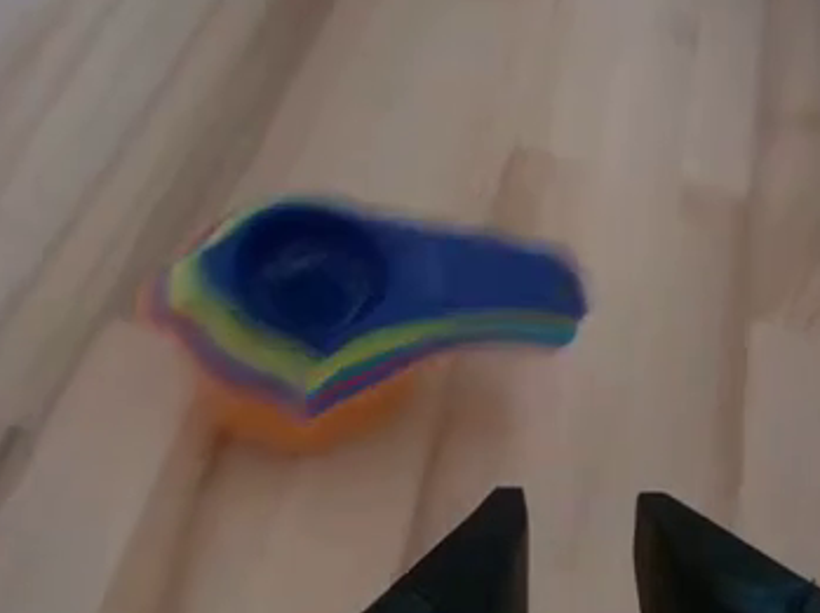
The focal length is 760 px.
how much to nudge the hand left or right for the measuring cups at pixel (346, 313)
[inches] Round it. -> left 3 inches
